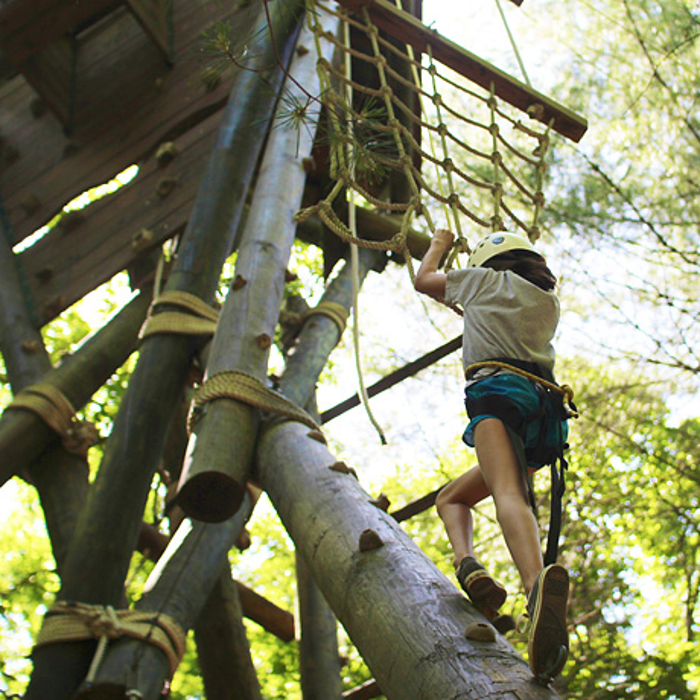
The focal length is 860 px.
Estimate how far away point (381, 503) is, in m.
2.420
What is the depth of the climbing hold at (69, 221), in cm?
485.2
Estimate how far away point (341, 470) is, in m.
2.486
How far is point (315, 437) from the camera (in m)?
2.805
